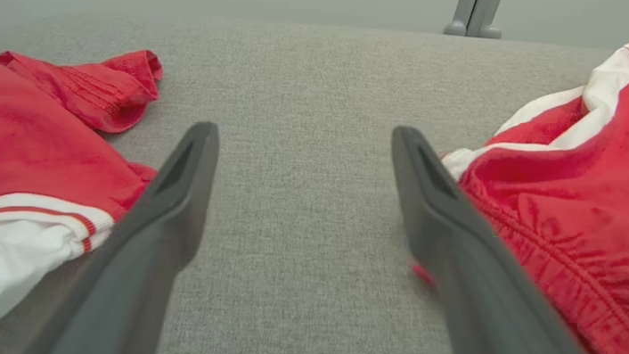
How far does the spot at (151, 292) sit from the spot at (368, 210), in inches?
7.4

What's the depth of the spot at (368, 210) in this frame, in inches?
9.8

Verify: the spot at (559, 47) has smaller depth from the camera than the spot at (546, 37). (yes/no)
yes

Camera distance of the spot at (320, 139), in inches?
11.3

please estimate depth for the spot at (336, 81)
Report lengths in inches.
13.4

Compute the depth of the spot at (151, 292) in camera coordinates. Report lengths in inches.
2.7

